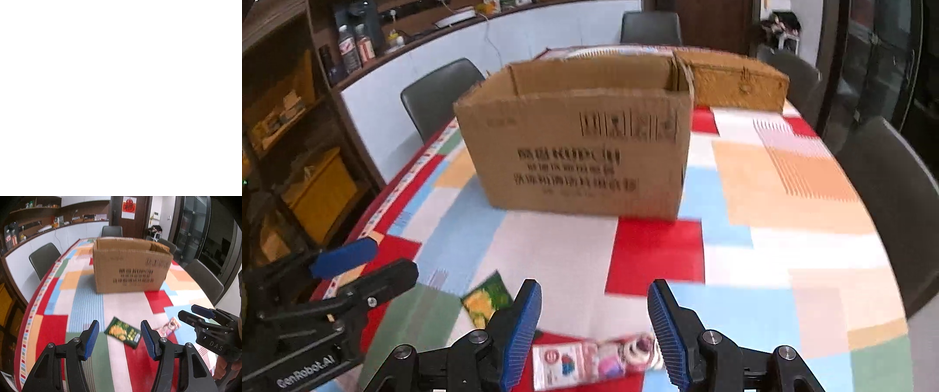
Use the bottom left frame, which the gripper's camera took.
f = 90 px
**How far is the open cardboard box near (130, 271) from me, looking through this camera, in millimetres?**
I'd say 246 mm.

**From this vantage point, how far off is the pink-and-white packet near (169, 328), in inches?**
Its depth is about 8.6 in.

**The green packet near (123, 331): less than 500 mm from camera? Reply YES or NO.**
YES

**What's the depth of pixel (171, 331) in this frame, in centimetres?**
The depth is 21.3 cm.

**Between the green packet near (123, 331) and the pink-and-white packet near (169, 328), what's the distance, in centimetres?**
Roughly 12.8 cm.

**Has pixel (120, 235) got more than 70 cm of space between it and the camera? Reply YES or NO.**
YES

